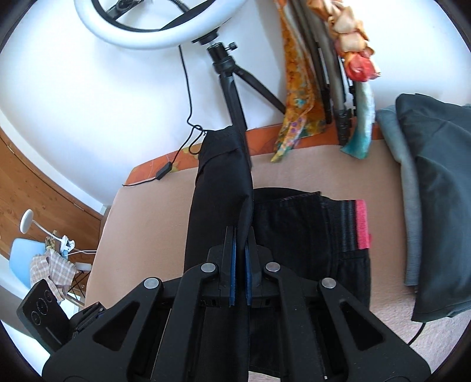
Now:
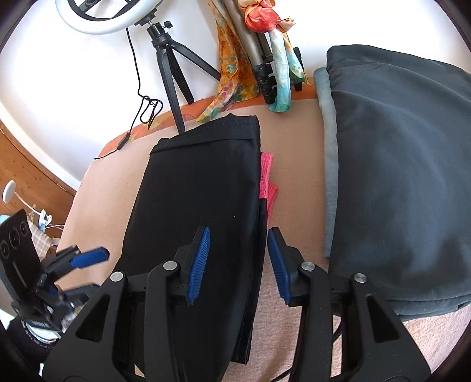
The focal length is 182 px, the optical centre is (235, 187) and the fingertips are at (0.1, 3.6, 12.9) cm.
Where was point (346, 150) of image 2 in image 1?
[429, 212]
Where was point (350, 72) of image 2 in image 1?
[424, 132]
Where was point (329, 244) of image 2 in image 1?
[413, 277]
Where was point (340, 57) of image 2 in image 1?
[408, 107]
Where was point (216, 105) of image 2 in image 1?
[288, 142]
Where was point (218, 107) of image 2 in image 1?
[290, 145]
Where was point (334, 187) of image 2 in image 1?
[416, 236]
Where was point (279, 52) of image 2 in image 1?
[368, 104]
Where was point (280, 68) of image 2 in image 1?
[366, 119]
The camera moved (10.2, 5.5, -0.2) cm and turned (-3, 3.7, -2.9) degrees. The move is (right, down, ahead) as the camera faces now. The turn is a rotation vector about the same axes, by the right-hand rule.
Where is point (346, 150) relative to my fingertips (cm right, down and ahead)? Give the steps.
Same point in image 1: (429, 212)
Lens distortion: too large to triangulate
Depth ≈ 11.5 cm
Right of the camera ≈ 8.3 cm
Down from the camera ≈ -2.7 cm
Offset = (right, down, depth) - fingertips = (8.3, -2.7, 11.5) - (0.1, 3.6, 12.9) = (8.2, -6.3, -1.4) cm
Between the fingers? no
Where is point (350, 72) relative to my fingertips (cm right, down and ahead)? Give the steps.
Same point in image 1: (424, 132)
Lens distortion: too large to triangulate
Depth ≈ 12.5 cm
Right of the camera ≈ 11.2 cm
Down from the camera ≈ -11.3 cm
Offset = (right, down, depth) - fingertips = (11.2, -11.3, 12.5) - (0.1, 3.6, 12.9) = (11.1, -14.9, -0.4) cm
Between the fingers? no
